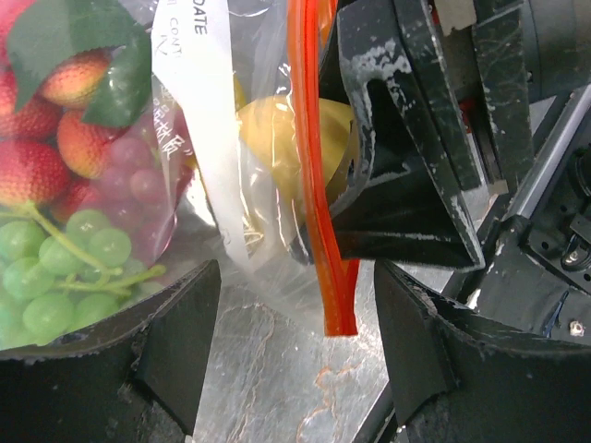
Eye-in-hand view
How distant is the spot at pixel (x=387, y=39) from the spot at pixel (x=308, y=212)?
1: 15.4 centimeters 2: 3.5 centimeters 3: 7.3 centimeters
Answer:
3
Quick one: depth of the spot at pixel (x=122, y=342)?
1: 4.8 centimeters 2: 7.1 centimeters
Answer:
2
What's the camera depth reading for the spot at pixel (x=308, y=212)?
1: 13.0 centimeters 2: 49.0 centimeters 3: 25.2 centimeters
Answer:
1
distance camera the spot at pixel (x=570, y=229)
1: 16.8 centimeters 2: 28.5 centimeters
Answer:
2
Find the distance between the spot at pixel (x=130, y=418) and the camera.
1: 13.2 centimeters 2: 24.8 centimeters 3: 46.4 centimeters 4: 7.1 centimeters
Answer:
4
